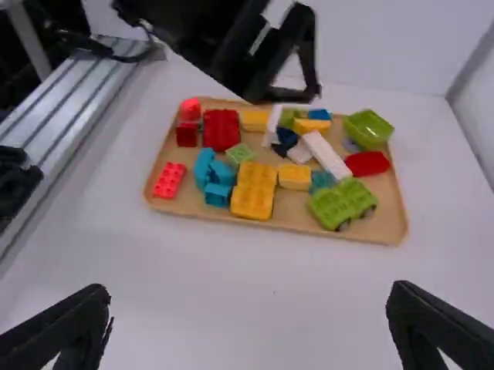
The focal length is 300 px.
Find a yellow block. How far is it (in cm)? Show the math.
Position in the image: (294, 176)
Edges: (279, 177), (310, 177)
Size in the image = 310 - 279 = 31 px
Actual size ≈ 4.7 cm
Depth = focal length * actual size / size in the image = 300 * 4.7 / 31 = 45.5 cm
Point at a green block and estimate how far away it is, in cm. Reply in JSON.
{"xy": [239, 153], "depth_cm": 47.6}
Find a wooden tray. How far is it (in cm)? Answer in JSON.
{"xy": [387, 227], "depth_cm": 43.2}
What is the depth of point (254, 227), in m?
0.420
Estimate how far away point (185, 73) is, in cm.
65.6
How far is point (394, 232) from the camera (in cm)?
42.7
